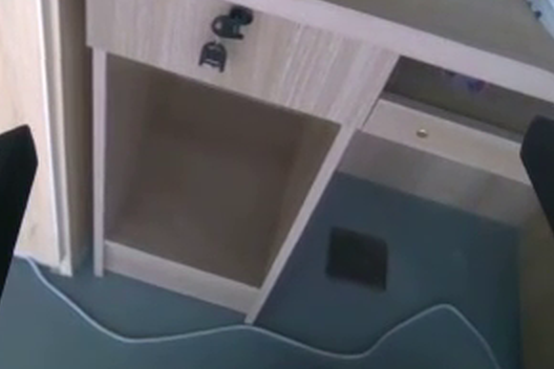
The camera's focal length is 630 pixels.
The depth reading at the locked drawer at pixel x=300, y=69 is 0.592 metres.
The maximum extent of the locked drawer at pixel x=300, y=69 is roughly 0.286 metres.
